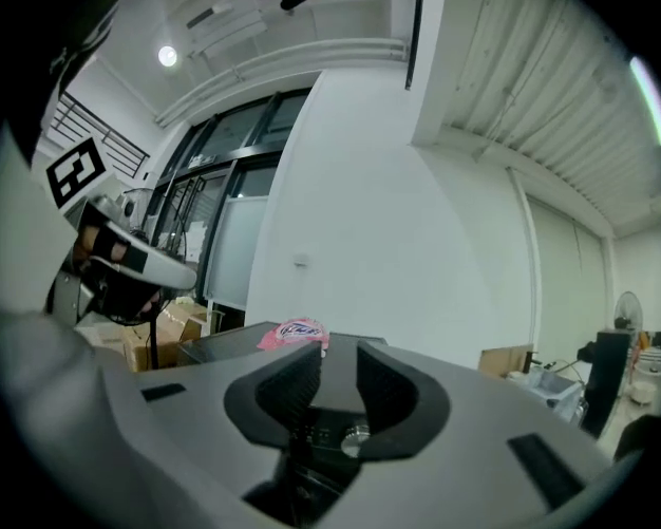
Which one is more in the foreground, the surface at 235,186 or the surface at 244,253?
surface at 244,253
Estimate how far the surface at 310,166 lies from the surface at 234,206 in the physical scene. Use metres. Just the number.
1.10
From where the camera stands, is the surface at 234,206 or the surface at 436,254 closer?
surface at 436,254
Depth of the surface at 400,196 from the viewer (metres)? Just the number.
1.04
